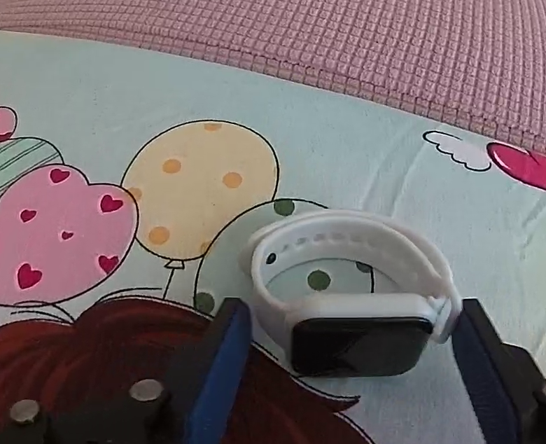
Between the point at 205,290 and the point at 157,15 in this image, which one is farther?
the point at 157,15

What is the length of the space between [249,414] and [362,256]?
0.199 feet

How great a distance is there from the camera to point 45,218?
0.467ft

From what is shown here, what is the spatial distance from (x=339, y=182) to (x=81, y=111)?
0.392 ft

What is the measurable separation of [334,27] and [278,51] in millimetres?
39

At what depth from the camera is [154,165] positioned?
159 mm

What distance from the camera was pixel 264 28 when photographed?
0.233 metres

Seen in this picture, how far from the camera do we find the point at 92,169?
15.7cm

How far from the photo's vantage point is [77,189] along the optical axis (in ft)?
0.495

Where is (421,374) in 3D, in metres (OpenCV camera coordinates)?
(0.043, 0.046, 0.118)

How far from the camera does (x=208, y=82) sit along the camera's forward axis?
7.62 inches

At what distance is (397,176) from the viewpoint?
0.161 metres

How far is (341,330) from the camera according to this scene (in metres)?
0.101

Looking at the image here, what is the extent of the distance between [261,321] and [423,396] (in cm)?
5.3

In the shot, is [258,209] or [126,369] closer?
[126,369]

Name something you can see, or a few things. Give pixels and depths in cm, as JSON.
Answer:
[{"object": "white smartwatch", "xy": [353, 302], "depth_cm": 10.3}]

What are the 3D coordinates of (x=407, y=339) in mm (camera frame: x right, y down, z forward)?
(33, 30, 103)

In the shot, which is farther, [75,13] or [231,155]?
[75,13]
